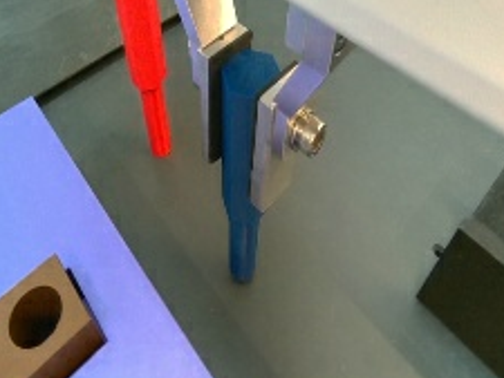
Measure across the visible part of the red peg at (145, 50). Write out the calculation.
Real span ≈ 2.1 cm
Edges: (127, 53), (162, 48)
Span in pixels = √((162 - 127)² + (53 - 48)²) = 35 px
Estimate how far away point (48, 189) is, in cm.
16.9
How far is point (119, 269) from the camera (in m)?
0.147
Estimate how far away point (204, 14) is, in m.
0.124
